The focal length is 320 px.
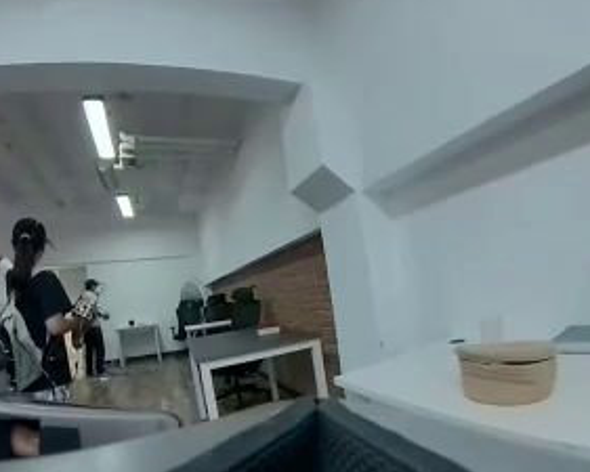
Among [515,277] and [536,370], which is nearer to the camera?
[536,370]

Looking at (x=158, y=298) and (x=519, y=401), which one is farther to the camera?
(x=158, y=298)

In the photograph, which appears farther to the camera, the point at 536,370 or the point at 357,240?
the point at 357,240

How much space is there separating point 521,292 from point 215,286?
19.642ft

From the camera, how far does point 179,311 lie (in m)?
6.06

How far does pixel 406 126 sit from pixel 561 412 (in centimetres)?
111.2

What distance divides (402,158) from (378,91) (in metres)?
0.36

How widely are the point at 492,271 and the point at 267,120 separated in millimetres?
2433

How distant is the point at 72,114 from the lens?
3584mm

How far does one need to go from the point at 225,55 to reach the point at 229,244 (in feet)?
10.38

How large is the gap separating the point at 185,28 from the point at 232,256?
10.546 ft

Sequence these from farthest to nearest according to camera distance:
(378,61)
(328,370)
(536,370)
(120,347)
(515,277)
(120,347) → (328,370) → (378,61) → (515,277) → (536,370)

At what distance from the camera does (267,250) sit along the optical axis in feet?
9.91

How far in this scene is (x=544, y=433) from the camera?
373 millimetres

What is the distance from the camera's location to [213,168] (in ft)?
16.94

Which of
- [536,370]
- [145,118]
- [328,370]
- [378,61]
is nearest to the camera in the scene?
[536,370]

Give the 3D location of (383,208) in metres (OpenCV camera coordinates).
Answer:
(0.446, -0.140, 1.556)

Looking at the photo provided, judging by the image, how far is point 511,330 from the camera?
97.6 centimetres

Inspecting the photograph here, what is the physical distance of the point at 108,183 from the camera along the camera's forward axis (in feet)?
14.91

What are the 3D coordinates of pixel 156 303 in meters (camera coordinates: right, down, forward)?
(-2.916, 1.397, 6.292)

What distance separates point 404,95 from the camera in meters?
1.21

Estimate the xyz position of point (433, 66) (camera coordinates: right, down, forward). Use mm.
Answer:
(517, -649, 1049)

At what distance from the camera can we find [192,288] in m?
6.47
